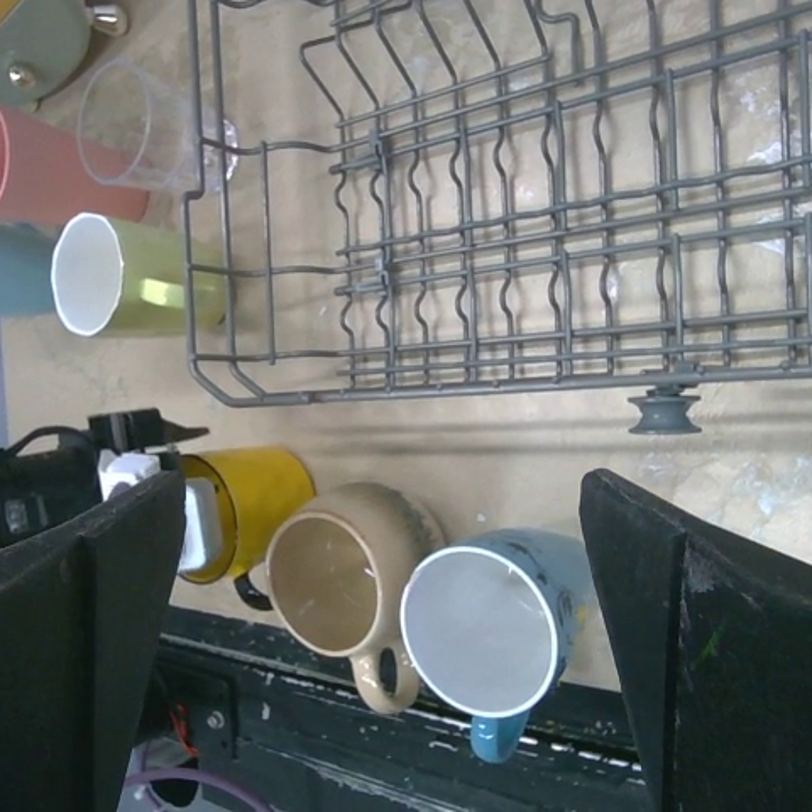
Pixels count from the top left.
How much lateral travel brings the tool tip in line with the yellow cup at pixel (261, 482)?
8.4 cm left

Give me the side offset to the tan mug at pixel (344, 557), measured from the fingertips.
2.6 cm left

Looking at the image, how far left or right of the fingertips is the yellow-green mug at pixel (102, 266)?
20.7 cm left

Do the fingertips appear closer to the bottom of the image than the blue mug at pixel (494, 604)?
No

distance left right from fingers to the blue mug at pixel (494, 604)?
6.0 cm right

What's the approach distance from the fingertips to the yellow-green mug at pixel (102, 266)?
Roughly 30.7 cm

